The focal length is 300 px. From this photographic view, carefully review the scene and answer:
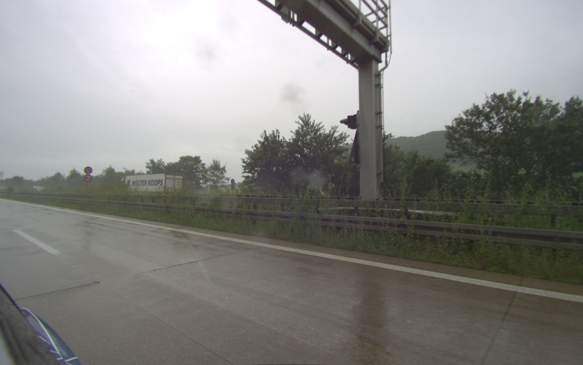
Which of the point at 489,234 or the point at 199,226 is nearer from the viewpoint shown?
the point at 489,234

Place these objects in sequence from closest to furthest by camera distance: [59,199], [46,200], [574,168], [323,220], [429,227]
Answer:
[429,227] → [323,220] → [574,168] → [59,199] → [46,200]

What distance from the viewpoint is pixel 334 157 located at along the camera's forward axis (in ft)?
124

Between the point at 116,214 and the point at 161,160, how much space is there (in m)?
59.9

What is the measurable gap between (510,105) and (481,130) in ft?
8.75

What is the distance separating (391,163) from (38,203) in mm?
37656

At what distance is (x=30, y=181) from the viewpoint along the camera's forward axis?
309cm

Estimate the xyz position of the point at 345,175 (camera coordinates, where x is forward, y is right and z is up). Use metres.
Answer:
(34.71, 6.71, 0.73)

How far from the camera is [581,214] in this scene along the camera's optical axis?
198 inches

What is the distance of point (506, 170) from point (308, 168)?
2076 cm

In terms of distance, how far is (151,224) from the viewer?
1252 cm

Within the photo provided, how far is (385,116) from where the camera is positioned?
28.8 ft

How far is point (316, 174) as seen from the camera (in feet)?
133

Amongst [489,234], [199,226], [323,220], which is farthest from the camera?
[199,226]

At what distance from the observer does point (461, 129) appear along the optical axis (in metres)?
25.3

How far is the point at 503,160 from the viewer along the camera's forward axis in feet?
88.6

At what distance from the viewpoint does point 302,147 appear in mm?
37475

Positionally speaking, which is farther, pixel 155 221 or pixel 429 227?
pixel 155 221

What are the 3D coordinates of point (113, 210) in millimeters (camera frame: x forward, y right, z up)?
(17423, -9997, -1649)

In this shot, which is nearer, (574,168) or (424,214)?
(424,214)

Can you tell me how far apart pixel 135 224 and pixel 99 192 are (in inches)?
449

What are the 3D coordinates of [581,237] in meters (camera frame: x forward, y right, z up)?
(5.04, 4.90, -0.91)

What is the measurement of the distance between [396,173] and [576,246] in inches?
1141
